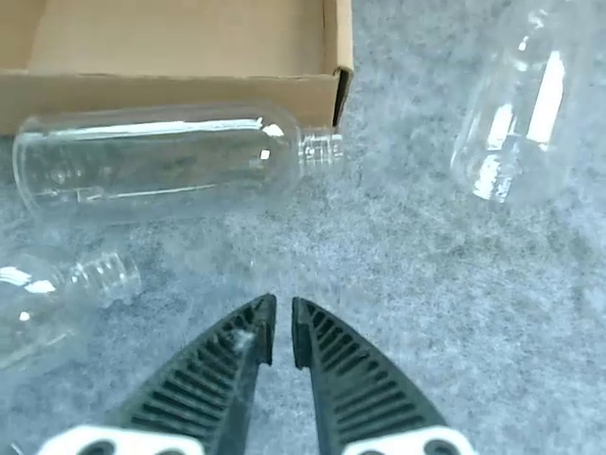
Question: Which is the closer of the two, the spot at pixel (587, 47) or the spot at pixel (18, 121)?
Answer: spot at pixel (18, 121)

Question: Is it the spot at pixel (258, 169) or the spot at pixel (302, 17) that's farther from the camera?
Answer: spot at pixel (302, 17)

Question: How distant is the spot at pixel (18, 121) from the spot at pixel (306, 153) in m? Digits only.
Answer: 0.116

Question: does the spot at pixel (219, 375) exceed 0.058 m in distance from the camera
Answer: Yep

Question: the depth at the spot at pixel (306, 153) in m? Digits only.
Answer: 0.156

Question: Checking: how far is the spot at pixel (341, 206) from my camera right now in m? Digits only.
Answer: 0.173

